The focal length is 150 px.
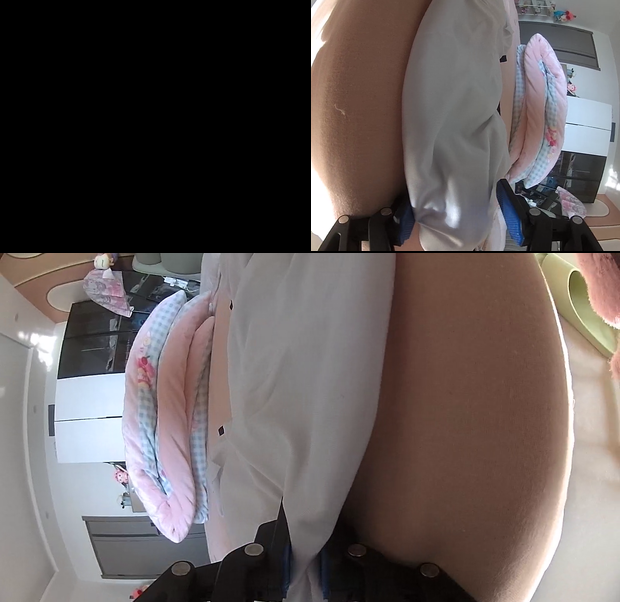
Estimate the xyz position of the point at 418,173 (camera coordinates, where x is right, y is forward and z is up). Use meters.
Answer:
(-0.027, 0.082, -0.027)

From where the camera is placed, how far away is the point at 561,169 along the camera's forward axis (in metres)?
1.967

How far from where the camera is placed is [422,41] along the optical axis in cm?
8.0

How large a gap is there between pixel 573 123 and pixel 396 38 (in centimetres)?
235.2

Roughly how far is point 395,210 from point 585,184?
2.812 metres

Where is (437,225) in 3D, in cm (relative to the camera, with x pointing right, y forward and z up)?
(-1.8, 8.5, -6.6)

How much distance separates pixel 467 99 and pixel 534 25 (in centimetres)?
299.0

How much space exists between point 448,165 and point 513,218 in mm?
52

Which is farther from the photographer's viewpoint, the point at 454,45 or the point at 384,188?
the point at 454,45

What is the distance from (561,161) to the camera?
1.978 m

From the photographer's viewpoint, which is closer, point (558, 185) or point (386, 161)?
point (386, 161)

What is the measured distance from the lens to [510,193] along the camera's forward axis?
0.089 m

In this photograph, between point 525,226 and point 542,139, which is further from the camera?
point 542,139

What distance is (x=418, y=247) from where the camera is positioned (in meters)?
0.103

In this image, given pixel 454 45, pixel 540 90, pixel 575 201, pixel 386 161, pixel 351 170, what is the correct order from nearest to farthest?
pixel 351 170 < pixel 386 161 < pixel 454 45 < pixel 540 90 < pixel 575 201

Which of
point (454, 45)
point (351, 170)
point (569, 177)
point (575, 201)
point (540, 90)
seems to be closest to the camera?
point (351, 170)

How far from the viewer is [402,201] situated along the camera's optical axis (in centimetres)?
8.1

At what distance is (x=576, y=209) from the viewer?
1.323m

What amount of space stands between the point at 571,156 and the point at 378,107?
252.7 cm

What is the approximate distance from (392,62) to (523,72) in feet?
3.302

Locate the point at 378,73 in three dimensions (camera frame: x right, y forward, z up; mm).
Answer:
(-43, 65, 27)

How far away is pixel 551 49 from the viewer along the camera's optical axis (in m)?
0.777

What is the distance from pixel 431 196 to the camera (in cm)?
8.6
